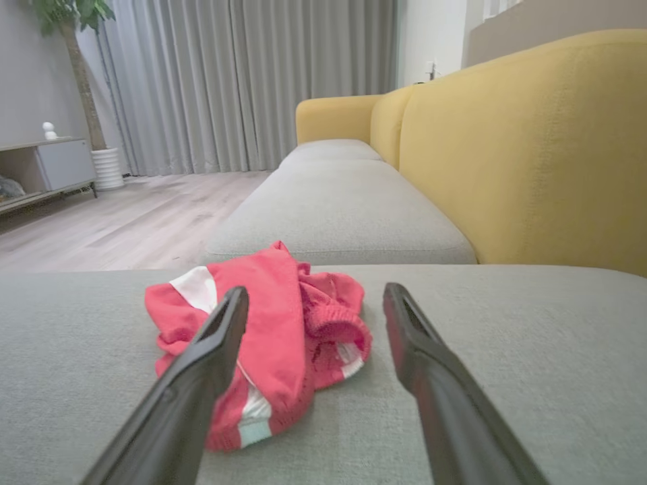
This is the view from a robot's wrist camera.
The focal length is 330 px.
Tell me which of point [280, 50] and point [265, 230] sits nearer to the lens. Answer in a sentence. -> Point [265, 230] is closer.
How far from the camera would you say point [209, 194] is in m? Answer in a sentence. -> It's roughly 2.72 m from the lens.
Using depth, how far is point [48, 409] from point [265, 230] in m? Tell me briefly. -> About 0.50 m, straight-line.
